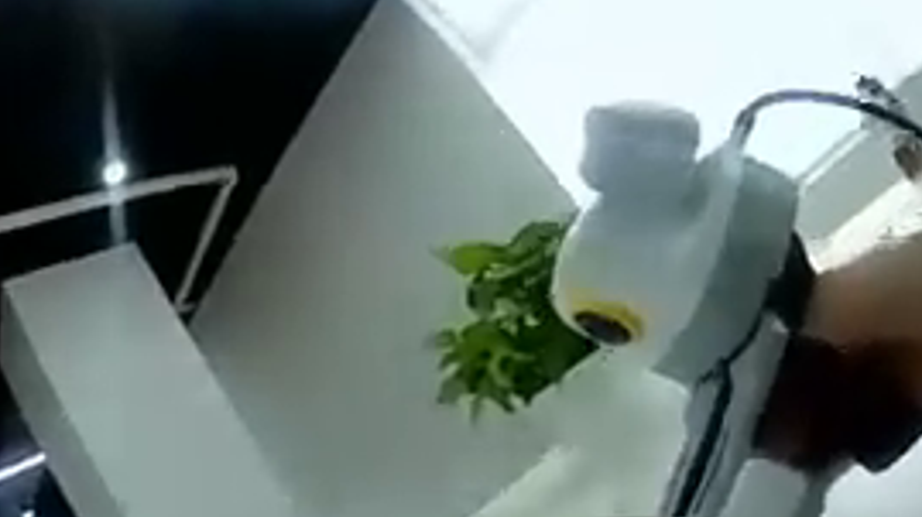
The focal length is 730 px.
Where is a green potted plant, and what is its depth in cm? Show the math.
Pixel: (512, 347)
Edge pixels: (487, 243), (523, 400)
Size in pixels = √((523 − 487)² + (400 − 243)²) = 161 px
Real size ≈ 22.2 cm
Depth = focal length × real size / size in pixels = 730 × 22.2 / 161 = 100.7 cm
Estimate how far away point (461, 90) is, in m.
2.77
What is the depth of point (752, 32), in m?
2.01
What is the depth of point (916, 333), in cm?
17.2
